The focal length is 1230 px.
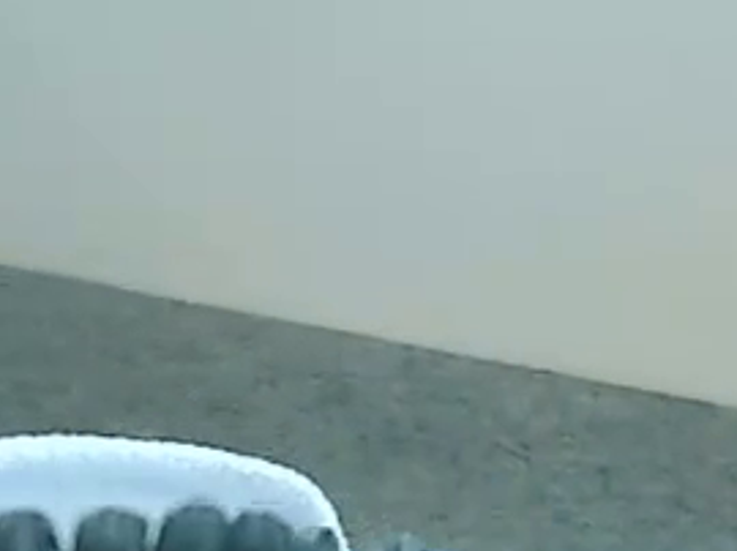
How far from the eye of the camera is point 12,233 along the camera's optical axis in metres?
0.51

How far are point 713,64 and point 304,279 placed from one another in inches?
7.09

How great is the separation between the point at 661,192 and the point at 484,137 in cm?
7.0

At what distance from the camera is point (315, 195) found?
48.3 centimetres

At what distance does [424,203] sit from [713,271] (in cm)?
11.6

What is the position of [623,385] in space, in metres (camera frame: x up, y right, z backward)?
(-0.045, 0.104, -0.494)

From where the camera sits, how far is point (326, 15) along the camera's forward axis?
1.469 ft

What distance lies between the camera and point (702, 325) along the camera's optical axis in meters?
0.48

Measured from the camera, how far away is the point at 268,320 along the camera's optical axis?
0.51m

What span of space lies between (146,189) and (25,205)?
0.166ft

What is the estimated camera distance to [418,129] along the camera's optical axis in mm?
464

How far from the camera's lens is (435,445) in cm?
44.7

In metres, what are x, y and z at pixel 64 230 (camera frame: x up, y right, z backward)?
(0.018, -0.122, -0.506)

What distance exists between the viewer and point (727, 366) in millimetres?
491

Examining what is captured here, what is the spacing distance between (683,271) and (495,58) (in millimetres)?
112

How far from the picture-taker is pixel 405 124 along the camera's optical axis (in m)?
0.46

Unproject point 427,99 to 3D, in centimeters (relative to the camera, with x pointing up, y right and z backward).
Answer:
(6.5, 2.2, -45.7)
